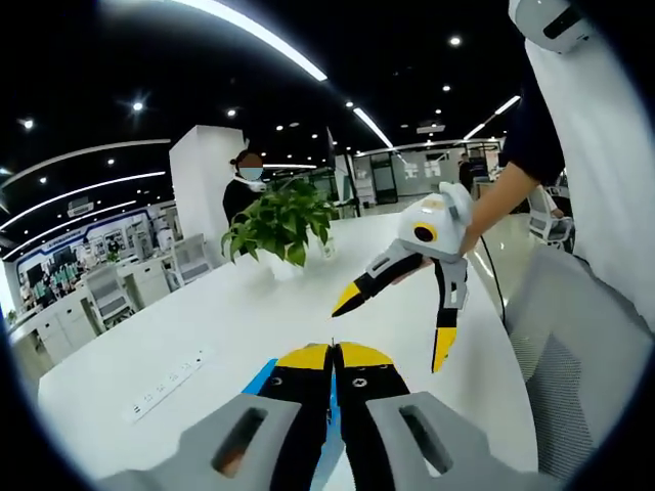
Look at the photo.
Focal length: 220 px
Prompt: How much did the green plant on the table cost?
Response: I can't tell its price from a photo.

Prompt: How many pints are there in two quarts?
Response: Four pints.

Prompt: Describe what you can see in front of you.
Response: A white table with a leafy green plant in a white pot stands in an office-like room, with a yellow-tipped gripper reaching in over the table, a person wearing a face mask behind the plant, and desks and chairs in the background.

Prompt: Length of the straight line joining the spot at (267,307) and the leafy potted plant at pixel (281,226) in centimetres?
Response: Straight line: 24.4 cm.

